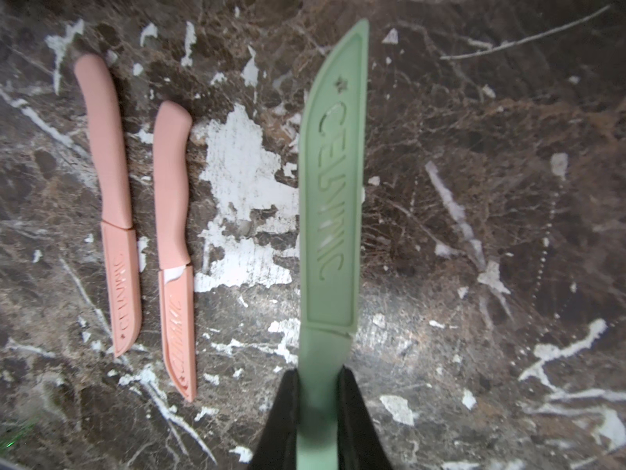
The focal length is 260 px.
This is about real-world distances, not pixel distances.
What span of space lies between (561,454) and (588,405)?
0.031m

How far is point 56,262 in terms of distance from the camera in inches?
7.20

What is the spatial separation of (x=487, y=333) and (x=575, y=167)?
8.6cm

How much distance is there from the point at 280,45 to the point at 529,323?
18.4cm

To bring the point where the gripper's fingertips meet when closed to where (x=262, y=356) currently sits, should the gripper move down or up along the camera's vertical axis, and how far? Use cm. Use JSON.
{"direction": "down", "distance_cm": 2.0}

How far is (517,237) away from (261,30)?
16.1cm

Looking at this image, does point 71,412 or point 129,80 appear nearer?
point 129,80

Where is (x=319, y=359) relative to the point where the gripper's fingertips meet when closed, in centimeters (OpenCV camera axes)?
(0.0, -1.5, -1.3)

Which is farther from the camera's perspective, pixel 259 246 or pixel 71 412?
pixel 71 412

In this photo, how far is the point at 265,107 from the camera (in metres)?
0.140

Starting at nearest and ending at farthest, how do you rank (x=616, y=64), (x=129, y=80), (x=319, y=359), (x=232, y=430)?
(x=319, y=359) → (x=616, y=64) → (x=129, y=80) → (x=232, y=430)

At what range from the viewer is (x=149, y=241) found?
0.546 ft

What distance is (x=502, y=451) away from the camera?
0.148 metres

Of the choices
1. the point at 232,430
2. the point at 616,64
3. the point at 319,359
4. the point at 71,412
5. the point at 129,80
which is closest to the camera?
the point at 319,359

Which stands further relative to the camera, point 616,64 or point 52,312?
point 52,312

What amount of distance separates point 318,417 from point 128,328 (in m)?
0.153

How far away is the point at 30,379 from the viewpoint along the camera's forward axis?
20.7 cm

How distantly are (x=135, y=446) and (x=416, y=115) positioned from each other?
284mm

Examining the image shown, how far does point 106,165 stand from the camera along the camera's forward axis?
15.3 cm

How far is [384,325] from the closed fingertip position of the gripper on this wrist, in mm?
66

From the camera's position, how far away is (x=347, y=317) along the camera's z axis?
3.12 inches

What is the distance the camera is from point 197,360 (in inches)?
6.91

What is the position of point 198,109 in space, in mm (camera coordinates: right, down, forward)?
(-63, -65, 147)

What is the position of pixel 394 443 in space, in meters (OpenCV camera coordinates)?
(0.050, 0.119, 0.160)

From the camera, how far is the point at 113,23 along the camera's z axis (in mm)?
147

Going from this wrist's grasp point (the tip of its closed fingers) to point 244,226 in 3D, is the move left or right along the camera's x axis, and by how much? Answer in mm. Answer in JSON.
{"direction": "left", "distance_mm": 41}

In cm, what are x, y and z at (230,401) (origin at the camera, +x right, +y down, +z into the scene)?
(-5.5, 10.4, 17.6)
